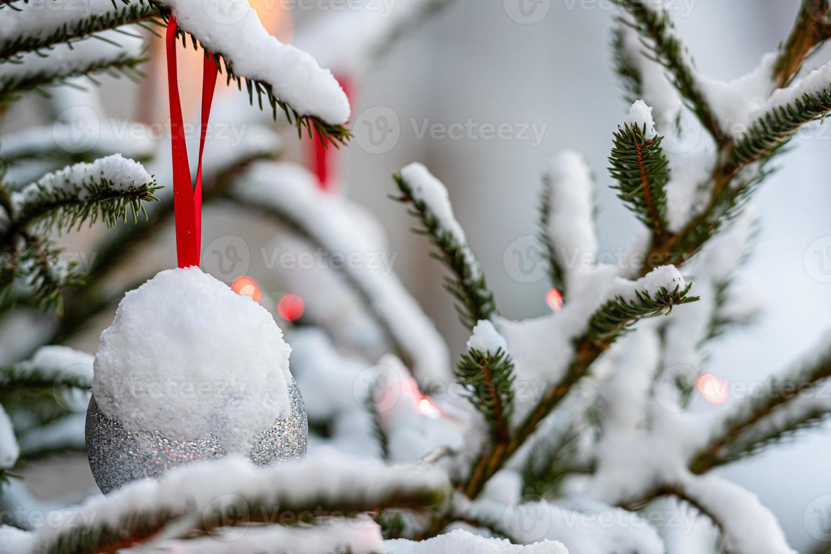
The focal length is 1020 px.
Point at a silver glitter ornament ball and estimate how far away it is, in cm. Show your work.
Location: (183, 449)
Edges: (86, 455), (307, 433)
Size in pixels = sqrt((307 - 86)^2 + (455 - 433)^2) = 222 px
Actual size ≈ 7.0 cm
Depth = focal length * actual size / size in pixels = 1020 * 7.0 / 222 = 32.2 cm
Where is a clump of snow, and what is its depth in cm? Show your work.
Location: (192, 360)
Edges: (100, 337), (286, 385)
Size in pixels = sqrt((286 - 100)^2 + (385 - 337)^2) = 192 px
Actual size ≈ 6.0 cm
Depth = focal length * actual size / size in pixels = 1020 * 6.0 / 192 = 31.9 cm
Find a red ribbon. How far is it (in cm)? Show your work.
Location: (180, 153)
Edges: (171, 16), (187, 265)
Size in pixels = sqrt((187 - 171)^2 + (265 - 16)^2) = 250 px
Actual size ≈ 8.2 cm
Depth = focal length * actual size / size in pixels = 1020 * 8.2 / 250 = 33.5 cm
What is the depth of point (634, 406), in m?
0.49
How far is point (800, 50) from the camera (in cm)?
39.3
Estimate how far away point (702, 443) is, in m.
0.45
